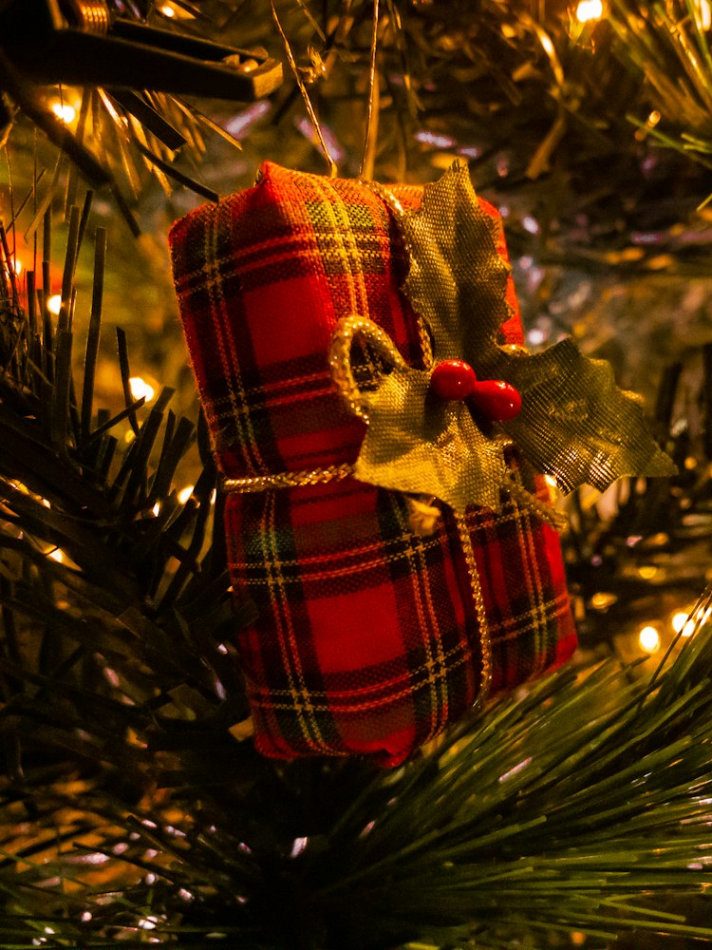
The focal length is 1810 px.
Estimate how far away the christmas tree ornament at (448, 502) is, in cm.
26.4
